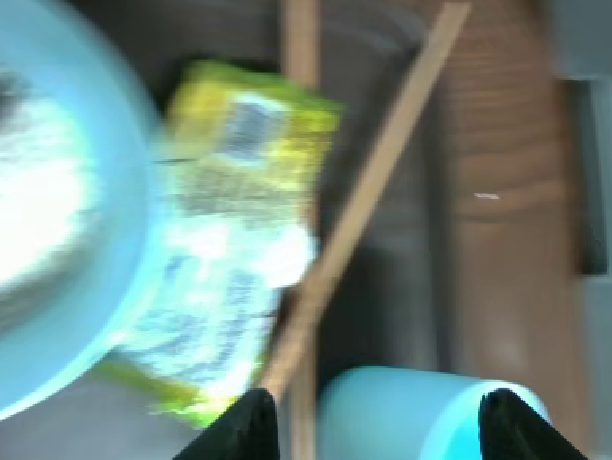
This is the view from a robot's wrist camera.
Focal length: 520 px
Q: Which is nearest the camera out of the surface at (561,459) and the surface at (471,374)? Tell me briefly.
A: The surface at (561,459) is closest.
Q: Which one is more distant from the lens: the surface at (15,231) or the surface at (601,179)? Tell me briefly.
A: Looks like the surface at (601,179).
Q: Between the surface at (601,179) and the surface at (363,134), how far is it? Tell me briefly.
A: About 0.205 m, straight-line.
